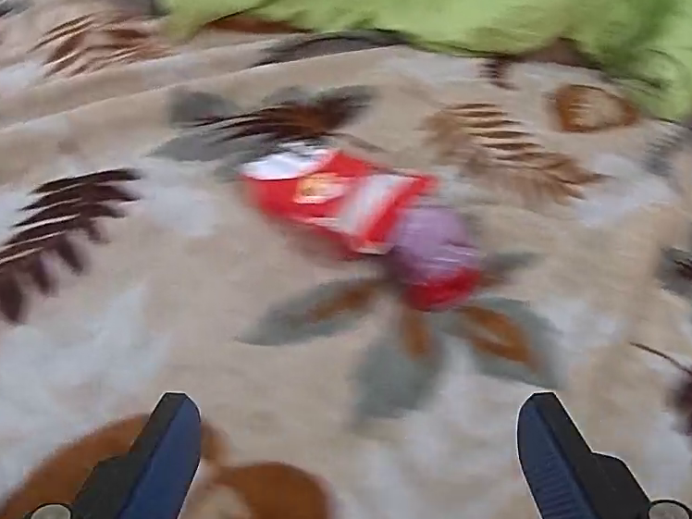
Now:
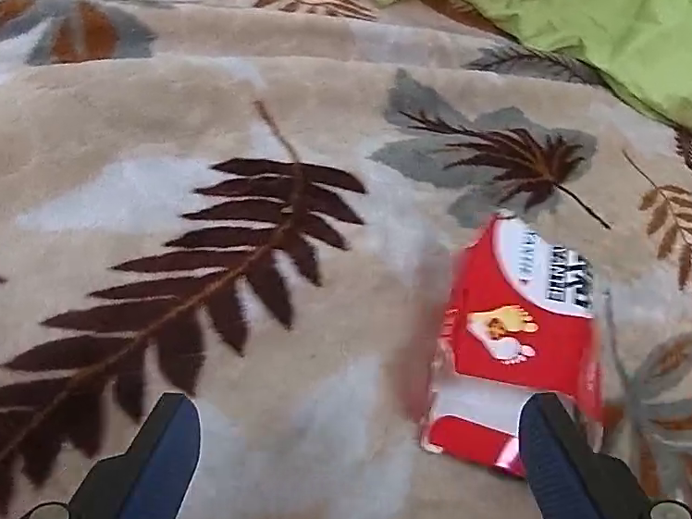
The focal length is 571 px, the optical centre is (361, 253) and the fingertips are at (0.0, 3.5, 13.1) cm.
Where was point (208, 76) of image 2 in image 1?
[26, 134]
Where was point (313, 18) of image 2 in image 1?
[108, 72]
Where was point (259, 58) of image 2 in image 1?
[65, 112]
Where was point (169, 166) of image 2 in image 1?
[6, 198]
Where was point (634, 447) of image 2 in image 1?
[393, 309]
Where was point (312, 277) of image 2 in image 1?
[97, 240]
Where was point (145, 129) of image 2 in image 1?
out of view
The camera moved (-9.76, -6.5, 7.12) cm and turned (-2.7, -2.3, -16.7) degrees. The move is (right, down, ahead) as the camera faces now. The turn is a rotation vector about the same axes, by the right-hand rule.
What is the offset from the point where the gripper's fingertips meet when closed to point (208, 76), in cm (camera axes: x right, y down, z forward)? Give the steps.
In image 1: (26, 134)
Lens distortion: too large to triangulate
Depth by eye ≈ 23.6 cm
Right of the camera ≈ -6.7 cm
Down from the camera ≈ -7.8 cm
From the fingertips = (right, down, depth) − fingertips = (-6.7, -7.8, 23.6) − (0.0, 3.5, 13.1) = (-6.7, -11.3, 10.5) cm
Between the fingers? no
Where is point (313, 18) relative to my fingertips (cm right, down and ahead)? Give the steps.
In image 1: (108, 72)
Lens distortion: too large to triangulate
Depth by eye ≈ 30.8 cm
Right of the camera ≈ -2.8 cm
Down from the camera ≈ -13.5 cm
From the fingertips = (right, down, depth) − fingertips = (-2.8, -13.5, 30.8) − (0.0, 3.5, 13.1) = (-2.8, -17.0, 17.7) cm
Between the fingers? no
